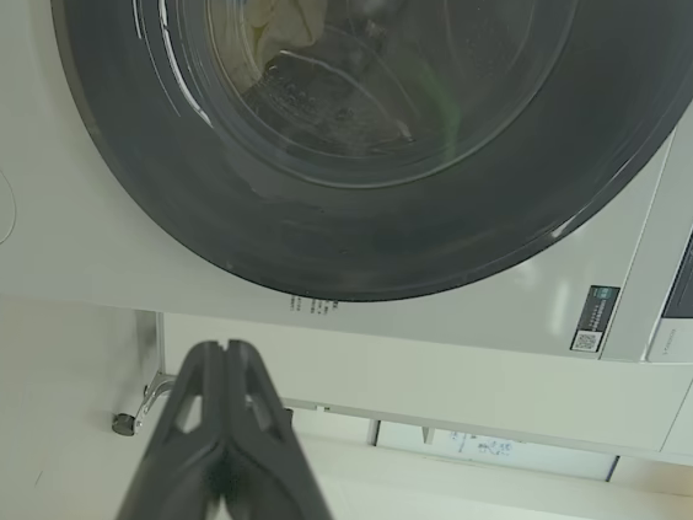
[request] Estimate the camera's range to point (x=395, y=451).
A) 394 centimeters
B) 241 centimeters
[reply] A) 394 centimeters
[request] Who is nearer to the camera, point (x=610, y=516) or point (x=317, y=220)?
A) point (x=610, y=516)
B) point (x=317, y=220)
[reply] B) point (x=317, y=220)
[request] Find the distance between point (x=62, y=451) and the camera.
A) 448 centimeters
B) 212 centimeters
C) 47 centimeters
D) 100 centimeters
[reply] D) 100 centimeters
